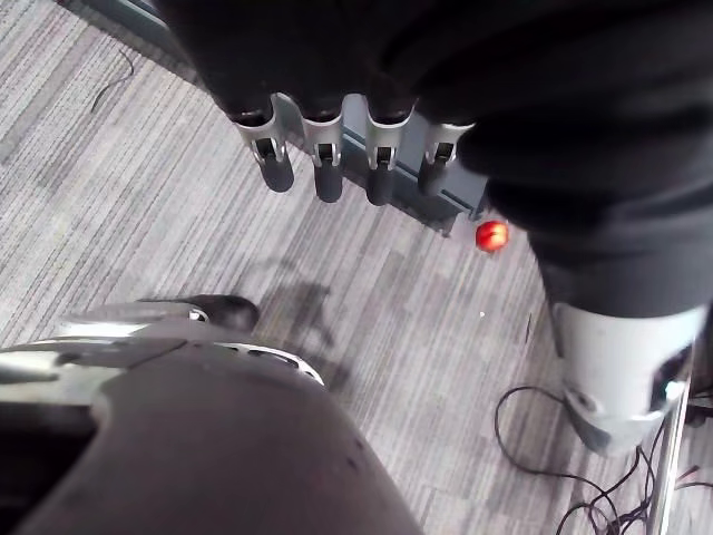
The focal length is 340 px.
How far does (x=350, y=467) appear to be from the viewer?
135 mm

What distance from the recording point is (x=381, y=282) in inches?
26.85

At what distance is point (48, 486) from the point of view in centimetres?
7.7

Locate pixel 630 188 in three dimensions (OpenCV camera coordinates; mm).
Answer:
(50, -17, 64)

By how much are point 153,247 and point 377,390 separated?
1.536ft

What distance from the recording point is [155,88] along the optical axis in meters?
0.603

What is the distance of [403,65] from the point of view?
0.062 meters

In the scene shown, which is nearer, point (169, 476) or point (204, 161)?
point (169, 476)

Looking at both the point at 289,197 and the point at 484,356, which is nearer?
the point at 289,197

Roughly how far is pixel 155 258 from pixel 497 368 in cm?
69.9

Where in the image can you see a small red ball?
(491, 235)

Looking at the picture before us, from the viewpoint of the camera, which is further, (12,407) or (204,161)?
(204,161)

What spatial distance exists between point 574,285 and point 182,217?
0.621 metres

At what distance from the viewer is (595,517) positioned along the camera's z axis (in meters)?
0.776

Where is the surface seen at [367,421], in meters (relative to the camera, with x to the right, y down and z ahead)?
(0.001, 0.275, 0.641)

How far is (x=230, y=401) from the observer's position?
136mm

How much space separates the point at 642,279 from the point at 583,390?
0.056 meters

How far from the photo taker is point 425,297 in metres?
0.707
